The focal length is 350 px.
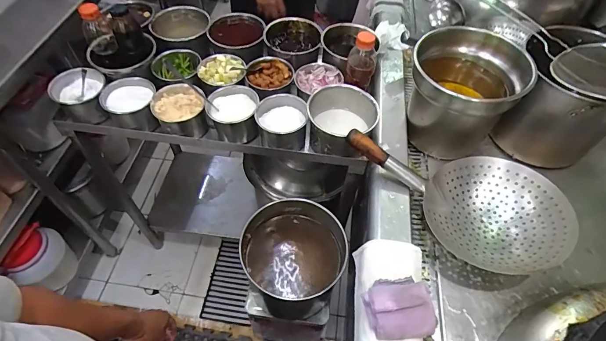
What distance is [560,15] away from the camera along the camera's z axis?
1.106 meters

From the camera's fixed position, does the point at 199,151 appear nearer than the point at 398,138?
No

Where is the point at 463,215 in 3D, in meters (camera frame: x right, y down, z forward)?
(0.329, 0.091, 0.715)

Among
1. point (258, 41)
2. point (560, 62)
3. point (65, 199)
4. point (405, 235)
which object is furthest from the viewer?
point (65, 199)

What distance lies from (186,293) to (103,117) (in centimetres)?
79.8

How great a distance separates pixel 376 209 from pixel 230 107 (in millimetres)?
428

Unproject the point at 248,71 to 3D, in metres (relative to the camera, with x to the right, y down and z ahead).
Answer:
(-0.136, -0.248, 0.881)

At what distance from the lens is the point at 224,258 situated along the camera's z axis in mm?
1421

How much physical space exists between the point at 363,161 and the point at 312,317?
469 millimetres

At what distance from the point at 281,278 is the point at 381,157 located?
41.2 cm

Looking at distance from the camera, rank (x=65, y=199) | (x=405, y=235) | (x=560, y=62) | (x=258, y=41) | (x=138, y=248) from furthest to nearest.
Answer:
1. (x=138, y=248)
2. (x=65, y=199)
3. (x=258, y=41)
4. (x=560, y=62)
5. (x=405, y=235)

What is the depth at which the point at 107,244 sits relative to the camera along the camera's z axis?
134.6cm

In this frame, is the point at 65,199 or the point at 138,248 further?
the point at 138,248

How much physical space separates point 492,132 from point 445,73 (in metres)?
0.187

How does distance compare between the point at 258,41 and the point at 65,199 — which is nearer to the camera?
the point at 258,41

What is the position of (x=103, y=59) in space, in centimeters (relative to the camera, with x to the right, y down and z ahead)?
(-51.0, -28.4, 89.7)

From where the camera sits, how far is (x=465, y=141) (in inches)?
30.78

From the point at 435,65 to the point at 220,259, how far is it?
42.37 inches

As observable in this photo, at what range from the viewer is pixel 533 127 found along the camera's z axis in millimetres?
790

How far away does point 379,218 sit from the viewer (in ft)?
2.241

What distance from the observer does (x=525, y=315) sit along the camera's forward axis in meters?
0.608

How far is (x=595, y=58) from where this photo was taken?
2.388 ft

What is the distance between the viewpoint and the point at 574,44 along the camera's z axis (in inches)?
30.36
